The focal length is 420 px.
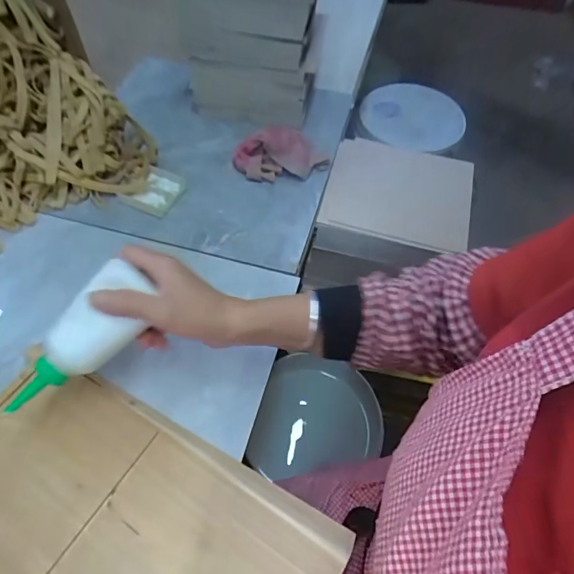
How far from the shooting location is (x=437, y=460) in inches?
9.09

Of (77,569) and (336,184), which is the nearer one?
(77,569)

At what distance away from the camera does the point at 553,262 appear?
26.8cm

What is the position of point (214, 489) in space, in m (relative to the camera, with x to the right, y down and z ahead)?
(-0.065, 0.181, 0.377)

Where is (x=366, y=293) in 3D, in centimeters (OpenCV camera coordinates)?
(7.2, 0.6, 38.4)

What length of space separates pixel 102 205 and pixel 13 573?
41.8 centimetres

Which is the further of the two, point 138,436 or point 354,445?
point 354,445

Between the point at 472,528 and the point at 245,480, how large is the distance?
25.0 cm

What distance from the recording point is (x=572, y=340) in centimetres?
20.2

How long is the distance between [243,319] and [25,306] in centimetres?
29.1

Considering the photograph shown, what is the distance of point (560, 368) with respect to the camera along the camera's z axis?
0.658ft

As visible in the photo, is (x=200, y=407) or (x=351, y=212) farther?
(x=351, y=212)

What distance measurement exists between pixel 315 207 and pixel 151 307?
0.325 metres

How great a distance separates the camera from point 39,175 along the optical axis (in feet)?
1.839

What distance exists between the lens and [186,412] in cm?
42.9

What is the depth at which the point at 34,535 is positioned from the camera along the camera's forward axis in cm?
35.7

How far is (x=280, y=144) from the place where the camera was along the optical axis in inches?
24.11

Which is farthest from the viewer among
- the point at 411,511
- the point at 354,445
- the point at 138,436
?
the point at 354,445

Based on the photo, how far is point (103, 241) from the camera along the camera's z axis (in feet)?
1.813

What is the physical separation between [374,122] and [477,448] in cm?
115.6

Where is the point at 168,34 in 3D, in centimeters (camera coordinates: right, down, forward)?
(-27.4, -58.4, 97.5)

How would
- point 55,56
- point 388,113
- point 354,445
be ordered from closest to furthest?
point 55,56 → point 354,445 → point 388,113

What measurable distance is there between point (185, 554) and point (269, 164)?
1.584ft
